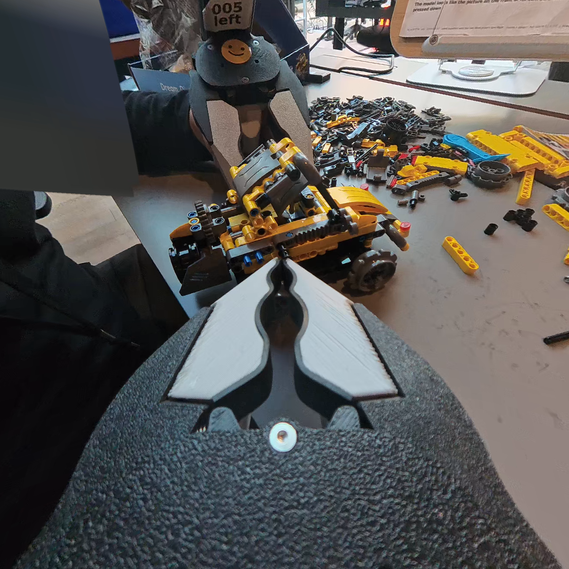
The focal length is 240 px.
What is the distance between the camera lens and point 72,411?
0.637 ft

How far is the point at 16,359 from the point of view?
16.5 centimetres

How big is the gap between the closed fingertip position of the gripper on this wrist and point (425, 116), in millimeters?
428

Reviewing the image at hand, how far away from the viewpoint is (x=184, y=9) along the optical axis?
45.2 cm

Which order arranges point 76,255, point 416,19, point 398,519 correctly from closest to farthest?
point 398,519
point 416,19
point 76,255

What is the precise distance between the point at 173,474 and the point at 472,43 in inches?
23.91

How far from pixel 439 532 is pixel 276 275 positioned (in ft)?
0.326

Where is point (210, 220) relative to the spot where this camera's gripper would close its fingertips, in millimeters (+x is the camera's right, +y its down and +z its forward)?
(-54, -32, 22)

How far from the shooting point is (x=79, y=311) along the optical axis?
22.2 centimetres

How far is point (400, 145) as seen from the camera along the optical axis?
330mm

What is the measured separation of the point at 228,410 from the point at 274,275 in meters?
0.072

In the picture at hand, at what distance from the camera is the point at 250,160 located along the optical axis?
172mm

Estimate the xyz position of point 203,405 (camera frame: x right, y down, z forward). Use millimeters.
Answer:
(-21, 31, 62)

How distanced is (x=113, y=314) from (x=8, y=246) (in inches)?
3.85

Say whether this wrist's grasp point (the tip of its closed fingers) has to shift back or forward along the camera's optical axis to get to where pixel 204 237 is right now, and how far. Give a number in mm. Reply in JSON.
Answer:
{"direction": "forward", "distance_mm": 23}

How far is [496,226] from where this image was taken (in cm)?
21.8

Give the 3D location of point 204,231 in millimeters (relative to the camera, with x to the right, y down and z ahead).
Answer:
(-57, -38, 172)

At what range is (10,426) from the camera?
0.516ft

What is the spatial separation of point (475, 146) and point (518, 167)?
6.4 centimetres

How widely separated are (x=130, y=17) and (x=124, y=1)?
0.292m

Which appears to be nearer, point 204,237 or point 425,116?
point 204,237

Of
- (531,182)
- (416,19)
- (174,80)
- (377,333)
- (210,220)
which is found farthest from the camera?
(174,80)

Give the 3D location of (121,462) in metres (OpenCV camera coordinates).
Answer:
(-0.035, 0.038, 0.051)

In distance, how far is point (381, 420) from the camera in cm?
5.9

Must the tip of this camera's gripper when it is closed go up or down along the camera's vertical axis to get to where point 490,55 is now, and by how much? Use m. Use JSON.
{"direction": "up", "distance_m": 0.347}

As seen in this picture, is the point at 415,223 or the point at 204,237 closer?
the point at 204,237
